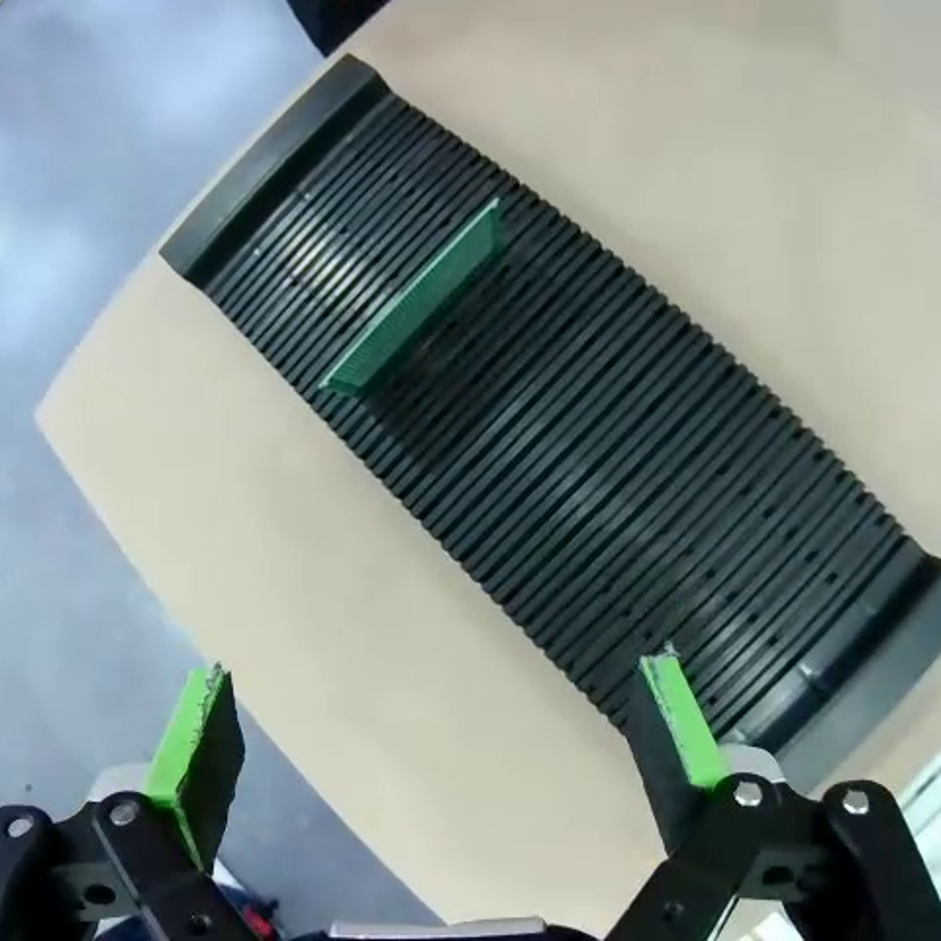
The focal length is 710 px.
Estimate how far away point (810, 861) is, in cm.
8.3
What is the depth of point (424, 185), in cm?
40.0
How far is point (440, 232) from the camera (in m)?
0.39
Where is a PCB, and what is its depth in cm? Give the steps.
Pixel: (412, 298)
Opposite edges: (335, 393), (498, 218)
Size in the image = √((498 − 335)² + (393 − 218)²) = 239 px
True size ≈ 12.2 cm
Distance from the camera = focal length × true size / size in the image = 710 × 12.2 / 239 = 36.2 cm
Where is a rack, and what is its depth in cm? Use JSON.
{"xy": [638, 493], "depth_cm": 35.0}
